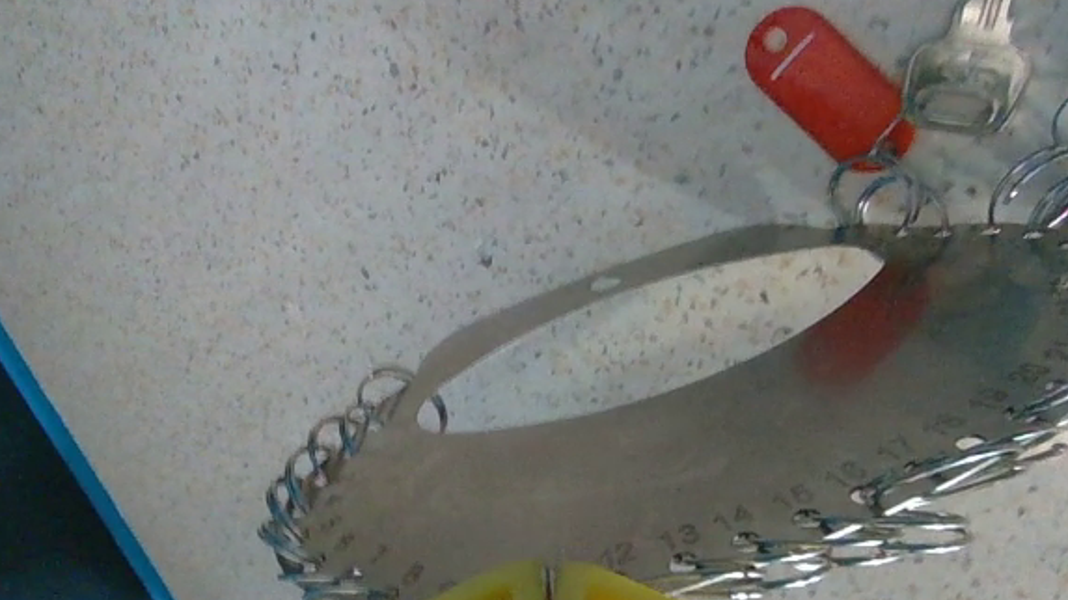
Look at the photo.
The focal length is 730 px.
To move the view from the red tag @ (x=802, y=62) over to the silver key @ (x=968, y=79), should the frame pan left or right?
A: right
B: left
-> A
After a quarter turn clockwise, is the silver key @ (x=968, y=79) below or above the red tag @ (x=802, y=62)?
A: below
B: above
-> A
